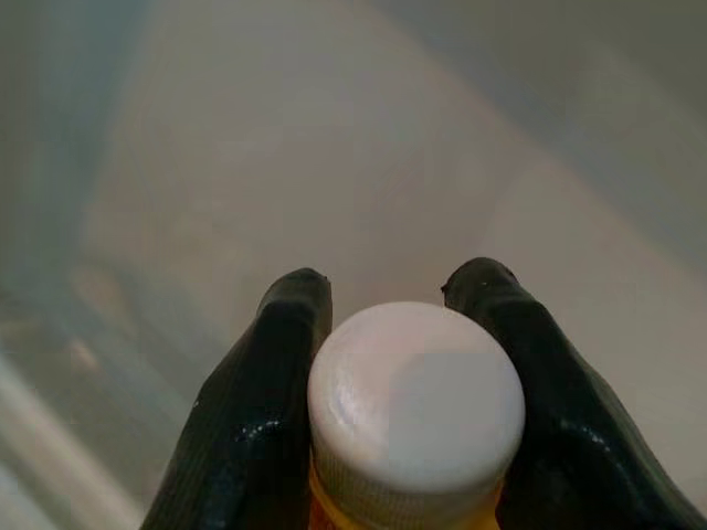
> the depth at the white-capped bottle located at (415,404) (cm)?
5.8cm
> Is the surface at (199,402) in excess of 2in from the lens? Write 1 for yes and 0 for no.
1
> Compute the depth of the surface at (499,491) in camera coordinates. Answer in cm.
6.5cm
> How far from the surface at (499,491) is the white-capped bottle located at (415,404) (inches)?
0.8in
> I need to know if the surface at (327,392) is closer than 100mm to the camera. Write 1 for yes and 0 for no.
1
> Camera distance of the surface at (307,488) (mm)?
66mm
